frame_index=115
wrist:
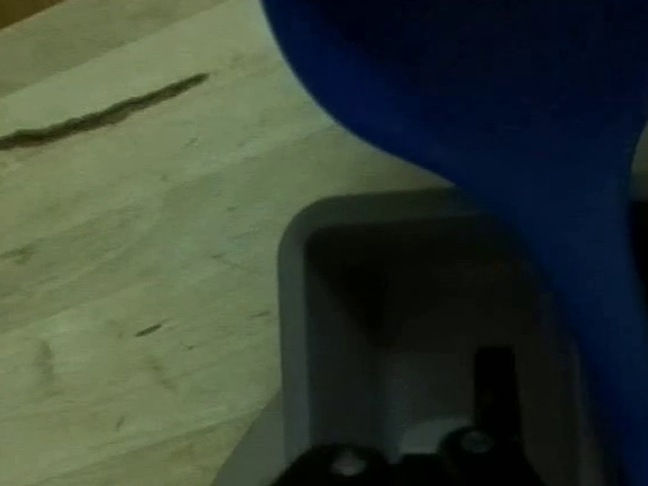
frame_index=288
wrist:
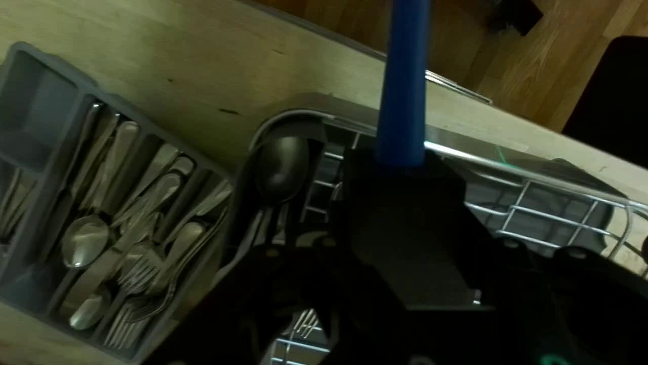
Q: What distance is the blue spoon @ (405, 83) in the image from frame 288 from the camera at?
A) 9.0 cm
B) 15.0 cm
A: B
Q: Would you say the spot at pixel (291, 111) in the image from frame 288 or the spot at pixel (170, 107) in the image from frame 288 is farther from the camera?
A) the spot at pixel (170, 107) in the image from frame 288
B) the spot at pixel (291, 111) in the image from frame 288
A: A
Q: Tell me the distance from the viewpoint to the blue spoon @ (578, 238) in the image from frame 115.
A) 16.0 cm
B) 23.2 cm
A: A
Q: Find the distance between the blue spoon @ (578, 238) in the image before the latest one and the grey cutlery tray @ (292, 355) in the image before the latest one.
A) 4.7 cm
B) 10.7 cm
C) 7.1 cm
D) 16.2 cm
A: C
